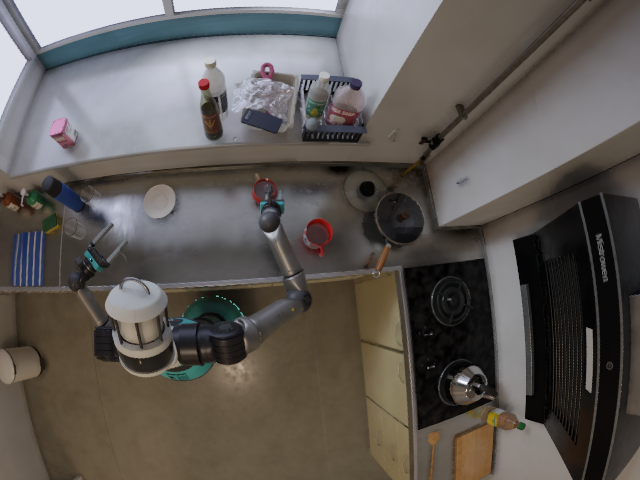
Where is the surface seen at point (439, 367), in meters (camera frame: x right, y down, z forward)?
(0.540, 0.576, 1.173)

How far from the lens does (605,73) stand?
40.4 centimetres

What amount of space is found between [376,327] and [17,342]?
9.122ft

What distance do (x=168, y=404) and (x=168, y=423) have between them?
14.8 centimetres

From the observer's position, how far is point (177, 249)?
1082 millimetres

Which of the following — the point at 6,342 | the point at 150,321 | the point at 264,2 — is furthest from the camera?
the point at 6,342

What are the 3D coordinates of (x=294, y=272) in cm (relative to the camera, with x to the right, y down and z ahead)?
(-8.0, 10.2, 92.0)

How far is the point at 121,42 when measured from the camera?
96.1 cm

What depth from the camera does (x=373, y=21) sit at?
0.812m

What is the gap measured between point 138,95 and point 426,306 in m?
1.541

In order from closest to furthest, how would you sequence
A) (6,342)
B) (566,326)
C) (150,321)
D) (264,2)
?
(150,321), (566,326), (264,2), (6,342)

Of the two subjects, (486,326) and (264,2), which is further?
(486,326)

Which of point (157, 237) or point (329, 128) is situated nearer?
point (329, 128)

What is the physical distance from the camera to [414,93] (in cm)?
82.0

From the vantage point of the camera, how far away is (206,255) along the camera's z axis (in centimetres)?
110.1

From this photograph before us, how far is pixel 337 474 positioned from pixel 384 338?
123.1cm

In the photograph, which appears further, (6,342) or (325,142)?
(6,342)

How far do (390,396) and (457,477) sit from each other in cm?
60.9

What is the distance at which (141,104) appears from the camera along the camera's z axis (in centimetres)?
95.9

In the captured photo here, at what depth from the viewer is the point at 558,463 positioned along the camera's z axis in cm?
71.2

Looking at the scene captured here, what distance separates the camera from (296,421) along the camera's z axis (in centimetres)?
173.0

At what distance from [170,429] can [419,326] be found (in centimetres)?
175.3

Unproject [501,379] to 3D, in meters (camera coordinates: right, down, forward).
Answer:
(0.923, 0.710, 1.186)
